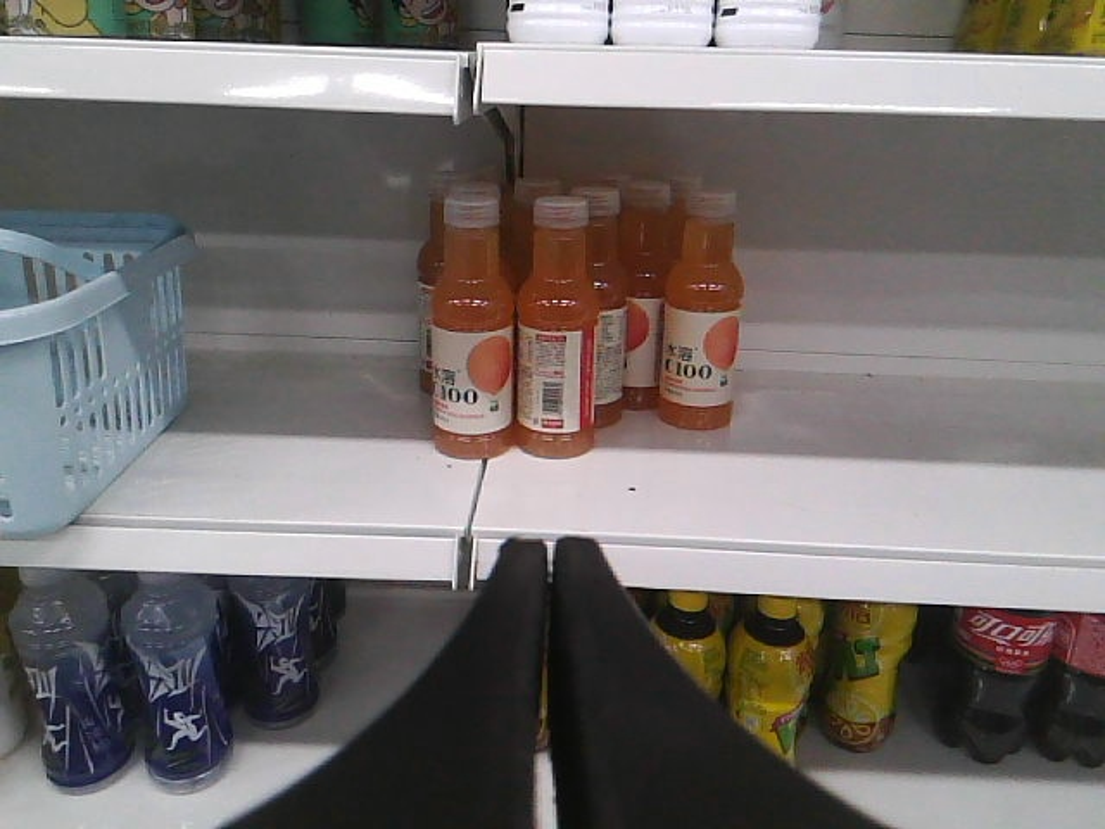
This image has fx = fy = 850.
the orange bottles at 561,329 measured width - 59 mm
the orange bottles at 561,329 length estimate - 200 mm
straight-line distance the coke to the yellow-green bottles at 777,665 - 232 mm
